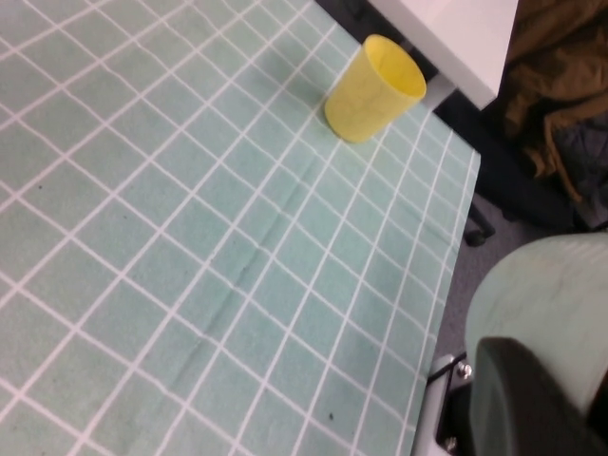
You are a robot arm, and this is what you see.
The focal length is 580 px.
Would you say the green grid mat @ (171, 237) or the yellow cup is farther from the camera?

yellow cup

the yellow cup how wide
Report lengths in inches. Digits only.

3

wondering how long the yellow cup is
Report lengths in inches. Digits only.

4

